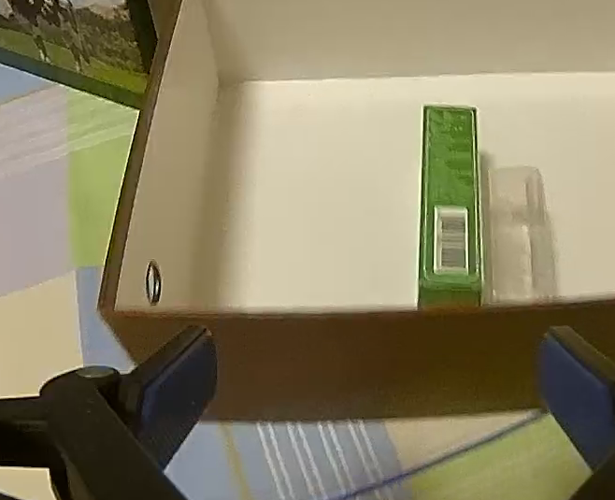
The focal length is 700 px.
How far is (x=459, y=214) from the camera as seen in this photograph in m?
0.333

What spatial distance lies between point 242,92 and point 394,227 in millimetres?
150

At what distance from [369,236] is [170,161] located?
123mm

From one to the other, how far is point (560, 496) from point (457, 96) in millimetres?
268

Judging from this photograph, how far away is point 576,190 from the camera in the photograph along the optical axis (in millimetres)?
404

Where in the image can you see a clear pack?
(519,232)

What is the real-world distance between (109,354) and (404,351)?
0.596ft

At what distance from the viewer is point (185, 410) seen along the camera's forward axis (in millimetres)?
128

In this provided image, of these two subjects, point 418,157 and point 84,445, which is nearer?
point 84,445

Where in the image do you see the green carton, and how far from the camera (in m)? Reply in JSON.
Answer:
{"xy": [449, 199], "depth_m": 0.338}

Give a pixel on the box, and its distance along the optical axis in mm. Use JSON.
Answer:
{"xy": [491, 335], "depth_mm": 254}

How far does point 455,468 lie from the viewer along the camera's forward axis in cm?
32.4

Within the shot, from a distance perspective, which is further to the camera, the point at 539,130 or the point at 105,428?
the point at 539,130

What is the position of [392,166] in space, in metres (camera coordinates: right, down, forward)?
(0.052, -0.051, 0.426)

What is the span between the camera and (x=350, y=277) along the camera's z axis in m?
0.388

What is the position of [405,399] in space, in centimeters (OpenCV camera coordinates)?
(4.3, 6.9, 31.2)

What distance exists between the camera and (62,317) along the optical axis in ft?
1.268

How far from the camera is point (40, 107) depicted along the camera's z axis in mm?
481

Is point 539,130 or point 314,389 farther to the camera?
point 539,130

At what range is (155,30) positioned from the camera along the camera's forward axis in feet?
1.374
